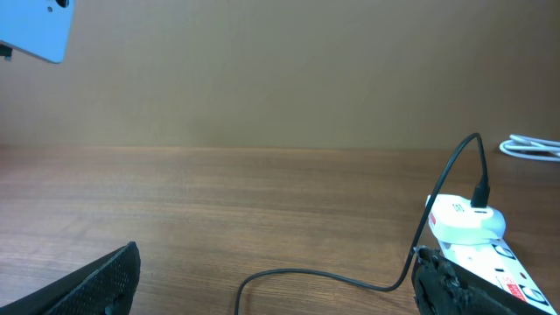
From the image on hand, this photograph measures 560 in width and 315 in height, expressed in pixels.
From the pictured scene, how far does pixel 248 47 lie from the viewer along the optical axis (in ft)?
1.86

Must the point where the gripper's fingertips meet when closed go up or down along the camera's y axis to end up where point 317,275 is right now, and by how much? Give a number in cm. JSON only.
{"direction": "down", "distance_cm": 9.9}

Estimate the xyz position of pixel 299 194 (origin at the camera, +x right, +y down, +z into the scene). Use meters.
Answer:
(0.037, 0.063, 0.472)

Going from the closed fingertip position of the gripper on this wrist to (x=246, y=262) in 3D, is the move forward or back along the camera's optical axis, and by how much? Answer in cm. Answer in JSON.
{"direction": "forward", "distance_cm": 24.9}

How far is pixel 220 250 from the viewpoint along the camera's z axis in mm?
365

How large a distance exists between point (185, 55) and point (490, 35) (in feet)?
1.88

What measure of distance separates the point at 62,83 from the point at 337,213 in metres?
0.71

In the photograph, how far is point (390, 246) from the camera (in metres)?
0.35

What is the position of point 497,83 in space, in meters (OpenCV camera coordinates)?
(0.406, -0.135, 0.517)

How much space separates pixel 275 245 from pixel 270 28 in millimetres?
401

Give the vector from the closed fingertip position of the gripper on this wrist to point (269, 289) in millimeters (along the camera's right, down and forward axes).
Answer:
(-9, 108, 211)

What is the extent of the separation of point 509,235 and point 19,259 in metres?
0.64

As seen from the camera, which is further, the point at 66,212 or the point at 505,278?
the point at 66,212

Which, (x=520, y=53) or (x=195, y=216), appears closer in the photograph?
(x=195, y=216)

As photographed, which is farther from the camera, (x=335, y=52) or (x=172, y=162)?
(x=172, y=162)

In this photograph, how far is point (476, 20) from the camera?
1.572ft

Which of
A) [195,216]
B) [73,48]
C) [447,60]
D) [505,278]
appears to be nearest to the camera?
[505,278]

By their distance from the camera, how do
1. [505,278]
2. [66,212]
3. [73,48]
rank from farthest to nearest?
1. [73,48]
2. [66,212]
3. [505,278]

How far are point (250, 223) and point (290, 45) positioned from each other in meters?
0.35

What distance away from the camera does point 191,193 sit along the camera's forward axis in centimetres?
49.8

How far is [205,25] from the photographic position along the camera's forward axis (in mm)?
561

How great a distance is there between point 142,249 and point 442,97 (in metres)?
0.58

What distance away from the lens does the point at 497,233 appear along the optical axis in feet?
0.99

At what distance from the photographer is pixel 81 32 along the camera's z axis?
0.61m

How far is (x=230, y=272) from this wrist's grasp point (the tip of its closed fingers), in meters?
0.26

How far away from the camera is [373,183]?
0.49 meters

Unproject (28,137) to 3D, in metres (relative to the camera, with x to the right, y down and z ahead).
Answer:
(-0.687, -0.052, 0.775)
